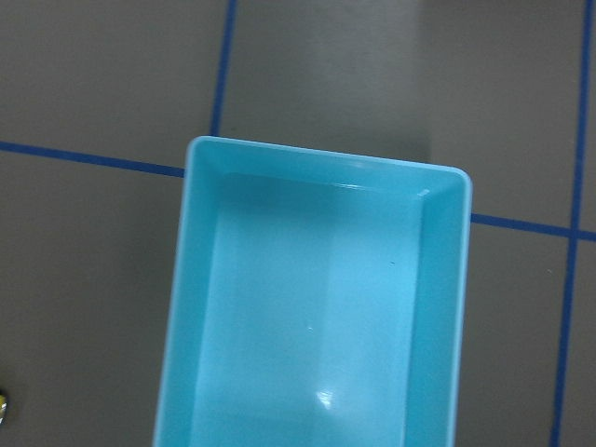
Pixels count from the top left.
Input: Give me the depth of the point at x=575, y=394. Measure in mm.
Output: about 457 millimetres
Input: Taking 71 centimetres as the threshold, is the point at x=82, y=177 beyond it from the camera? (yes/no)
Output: no
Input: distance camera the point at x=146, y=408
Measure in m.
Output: about 0.453 metres
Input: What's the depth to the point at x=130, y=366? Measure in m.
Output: about 0.457 metres
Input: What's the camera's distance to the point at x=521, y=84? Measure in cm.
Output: about 48.0 centimetres
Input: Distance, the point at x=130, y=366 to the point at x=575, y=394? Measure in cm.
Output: about 47.5 centimetres
